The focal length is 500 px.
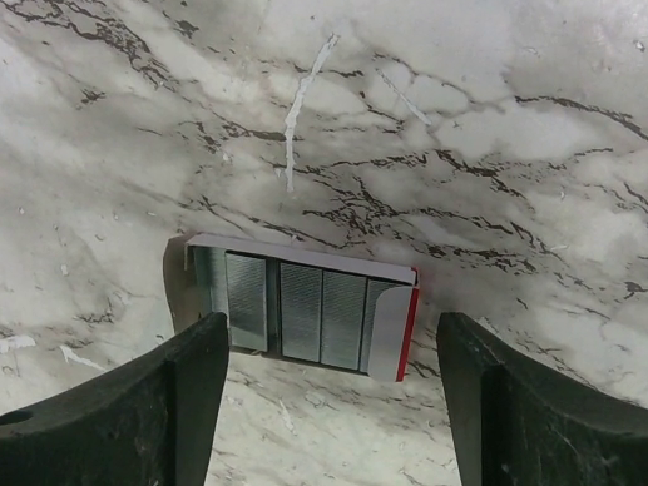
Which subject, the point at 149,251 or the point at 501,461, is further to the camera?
the point at 149,251

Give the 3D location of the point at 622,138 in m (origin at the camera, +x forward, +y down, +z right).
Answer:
(0.111, -0.024, 0.069)

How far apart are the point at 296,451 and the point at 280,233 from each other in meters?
0.10

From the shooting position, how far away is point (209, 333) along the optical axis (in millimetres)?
128

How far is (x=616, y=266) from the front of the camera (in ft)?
0.41

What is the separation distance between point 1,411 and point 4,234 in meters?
0.11

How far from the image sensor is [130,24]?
0.13 metres

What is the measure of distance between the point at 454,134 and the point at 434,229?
0.03 meters

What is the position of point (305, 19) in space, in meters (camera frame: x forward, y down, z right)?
(0.115, -0.051, -0.004)

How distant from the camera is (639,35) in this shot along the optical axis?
0.10m

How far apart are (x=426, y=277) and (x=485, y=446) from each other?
2.20 inches

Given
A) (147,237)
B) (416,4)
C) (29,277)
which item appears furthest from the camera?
(29,277)

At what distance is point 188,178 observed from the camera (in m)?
0.14

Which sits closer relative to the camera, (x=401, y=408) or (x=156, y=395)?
(x=156, y=395)

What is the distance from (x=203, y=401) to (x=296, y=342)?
40mm

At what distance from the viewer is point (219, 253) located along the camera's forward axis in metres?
0.15

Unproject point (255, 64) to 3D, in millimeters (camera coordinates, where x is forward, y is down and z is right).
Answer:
(123, -44, -17)

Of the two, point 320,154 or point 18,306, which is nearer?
point 320,154

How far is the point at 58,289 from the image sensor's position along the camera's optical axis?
0.18 m

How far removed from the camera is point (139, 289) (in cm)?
17.2

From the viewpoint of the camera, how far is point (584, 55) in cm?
10.4

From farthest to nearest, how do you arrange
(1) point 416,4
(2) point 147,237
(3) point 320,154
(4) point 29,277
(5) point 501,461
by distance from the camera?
(4) point 29,277
(2) point 147,237
(3) point 320,154
(1) point 416,4
(5) point 501,461

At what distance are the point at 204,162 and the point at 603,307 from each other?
11.9cm
